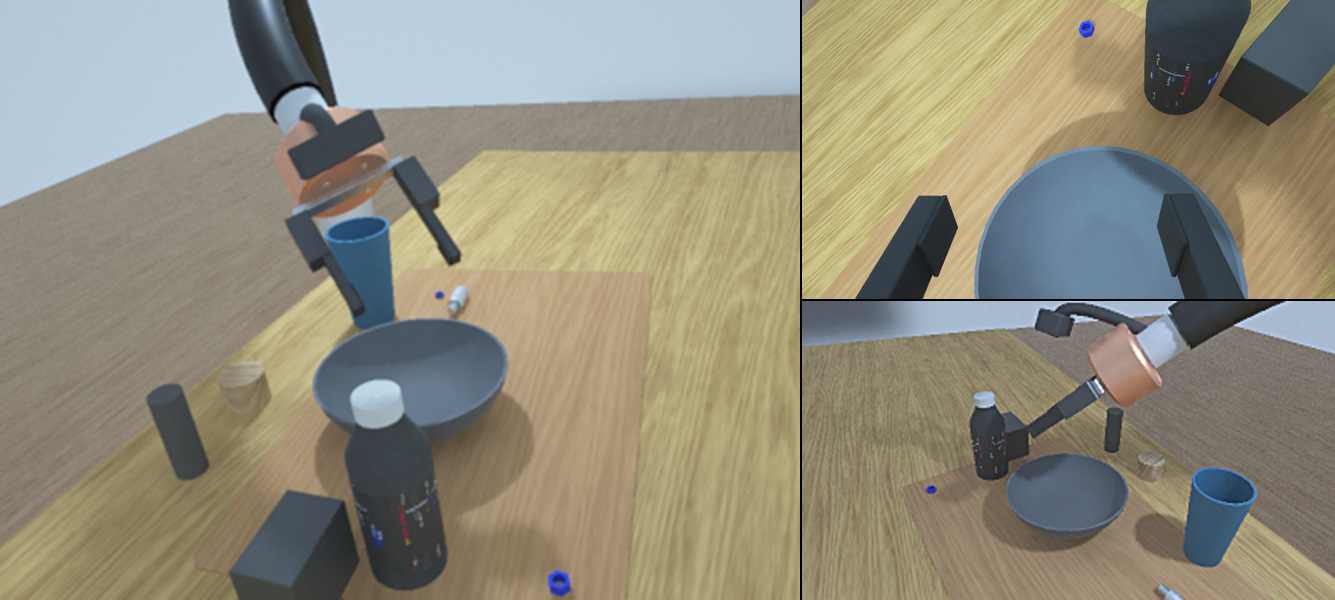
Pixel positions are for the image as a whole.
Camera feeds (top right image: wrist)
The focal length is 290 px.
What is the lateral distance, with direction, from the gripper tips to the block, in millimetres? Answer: right by 136 millimeters
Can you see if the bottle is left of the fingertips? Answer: no
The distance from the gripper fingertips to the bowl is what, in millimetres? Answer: 140 millimeters
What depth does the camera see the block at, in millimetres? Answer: 178 millimeters
